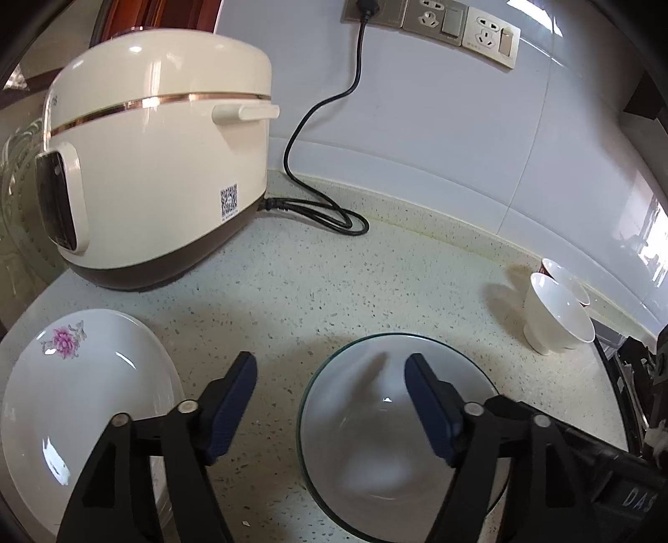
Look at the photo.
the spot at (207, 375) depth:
15 centimetres
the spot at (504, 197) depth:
32 centimetres
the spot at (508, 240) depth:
36 centimetres
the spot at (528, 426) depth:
6 centimetres
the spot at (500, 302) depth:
28 centimetres
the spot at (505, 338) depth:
23 centimetres
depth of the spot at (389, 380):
14 centimetres
